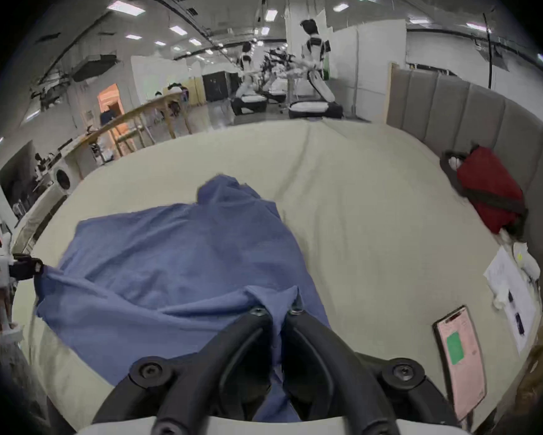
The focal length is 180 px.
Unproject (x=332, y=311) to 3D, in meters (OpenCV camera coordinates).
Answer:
(0.067, 0.102, 0.167)

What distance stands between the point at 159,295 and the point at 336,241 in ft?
0.765

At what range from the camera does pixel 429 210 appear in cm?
26.2

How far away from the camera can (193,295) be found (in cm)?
15.1

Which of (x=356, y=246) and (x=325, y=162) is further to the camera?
(x=325, y=162)

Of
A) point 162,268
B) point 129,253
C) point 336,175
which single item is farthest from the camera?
point 336,175

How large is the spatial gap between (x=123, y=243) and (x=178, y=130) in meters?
3.898

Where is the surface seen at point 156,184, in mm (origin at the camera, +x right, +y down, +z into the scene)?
(-318, -94, 419)

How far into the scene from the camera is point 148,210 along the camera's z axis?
0.997ft

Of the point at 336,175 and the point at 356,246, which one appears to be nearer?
the point at 356,246

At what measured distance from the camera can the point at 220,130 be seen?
743 mm

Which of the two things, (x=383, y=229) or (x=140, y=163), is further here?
(x=140, y=163)

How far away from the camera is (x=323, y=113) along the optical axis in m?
1.874

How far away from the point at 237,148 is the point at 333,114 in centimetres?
192.4

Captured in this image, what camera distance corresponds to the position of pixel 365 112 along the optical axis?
88.49 inches

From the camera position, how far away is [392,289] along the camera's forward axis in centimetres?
17.2

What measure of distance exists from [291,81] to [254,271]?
406.0 centimetres

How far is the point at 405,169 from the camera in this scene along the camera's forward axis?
37.9 cm

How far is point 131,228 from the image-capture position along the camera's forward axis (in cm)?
27.1

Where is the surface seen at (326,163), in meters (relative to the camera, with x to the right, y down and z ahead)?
(0.133, -0.132, 0.408)

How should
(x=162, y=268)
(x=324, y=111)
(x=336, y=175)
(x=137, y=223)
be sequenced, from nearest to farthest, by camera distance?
(x=162, y=268) → (x=137, y=223) → (x=336, y=175) → (x=324, y=111)

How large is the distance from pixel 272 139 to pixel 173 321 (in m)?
0.573

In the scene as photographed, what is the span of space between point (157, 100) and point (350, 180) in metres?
1.746
